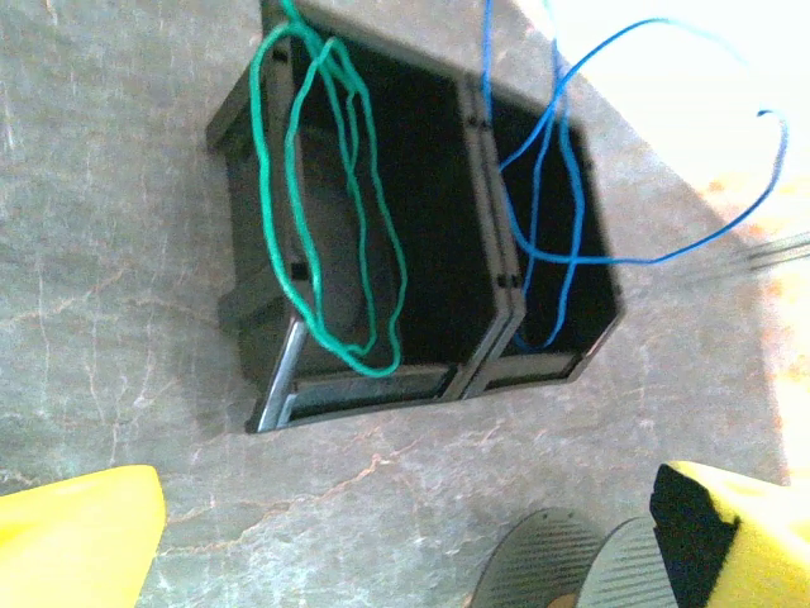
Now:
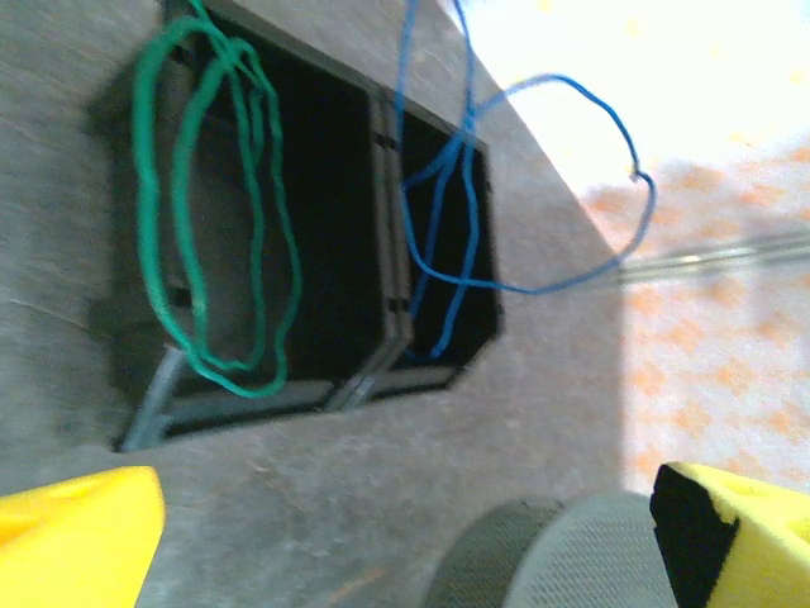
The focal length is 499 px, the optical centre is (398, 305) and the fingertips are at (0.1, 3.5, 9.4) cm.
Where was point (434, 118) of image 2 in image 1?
[523, 99]
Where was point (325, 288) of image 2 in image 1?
[432, 275]
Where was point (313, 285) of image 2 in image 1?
[417, 278]
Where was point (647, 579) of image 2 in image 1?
out of view
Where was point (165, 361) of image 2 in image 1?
[288, 338]
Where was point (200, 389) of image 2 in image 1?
[321, 371]
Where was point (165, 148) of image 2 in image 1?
[275, 138]
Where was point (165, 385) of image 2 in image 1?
[290, 363]
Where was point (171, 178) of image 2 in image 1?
[283, 162]
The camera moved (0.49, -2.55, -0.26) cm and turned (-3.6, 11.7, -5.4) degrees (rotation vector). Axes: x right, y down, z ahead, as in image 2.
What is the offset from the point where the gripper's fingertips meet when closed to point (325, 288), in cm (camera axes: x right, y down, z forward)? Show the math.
Same point in image 1: (432, 275)
Lens distortion: small
Without the rotation = (432, 275) rotated by (3.6, -11.7, 5.4) degrees = (334, 242)
Shift in y = 242 − 288 = -46 px
Pixels from centre = 242 − 305 = -63 px
Depth = (focal length × move down − pixels from centre × move ahead) / shift = (499 × (-2.55) − (-63) × (-0.26)) / (-46) = (-1272.45 − 16.38) / (-46) = -1288.83 / (-46) = 28.0 cm
Right of the camera = (x − centre x) × depth / focal length = (325 − 398) × 28.0 / 499 = -4.1 cm
Down from the camera = (y − centre y) × depth / focal length = (288 − 305) × 28.0 / 499 = -1.0 cm
Offset = (right, down, depth) − fingertips = (-4.1, -1.0, 28.0) − (0.1, 3.5, 9.4) = (-4.2, -4.5, 18.6) cm
Between the fingers? no
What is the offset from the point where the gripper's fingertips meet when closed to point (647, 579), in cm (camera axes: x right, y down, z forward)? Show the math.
Same point in image 1: out of view, so can't triangulate
Depth ≈ 26.6 cm
Right of the camera ≈ 13.4 cm
Down from the camera ≈ 14.8 cm
Offset = (right, down, depth) − fingertips = (13.4, 14.8, 26.6) − (0.1, 3.5, 9.4) = (13.3, 11.3, 17.2) cm
Between the fingers? no
